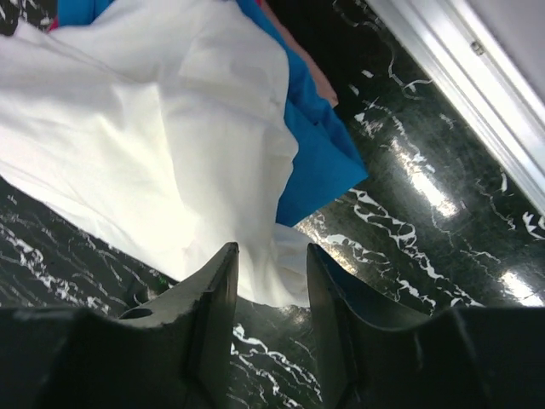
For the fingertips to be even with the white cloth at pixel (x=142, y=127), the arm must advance 0.051 metres.
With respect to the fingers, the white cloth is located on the left.
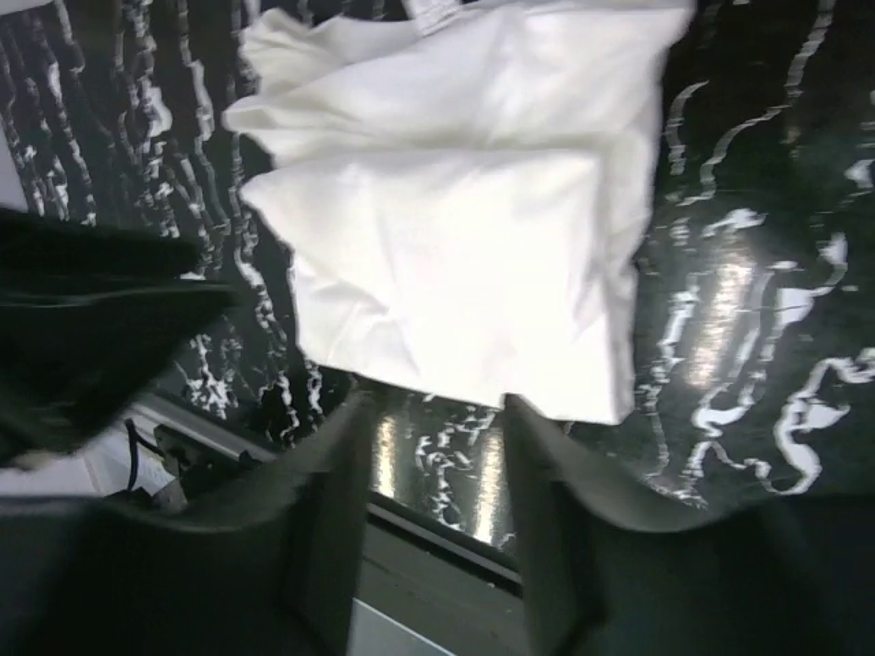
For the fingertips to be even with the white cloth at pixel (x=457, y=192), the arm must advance 0.148 metres.
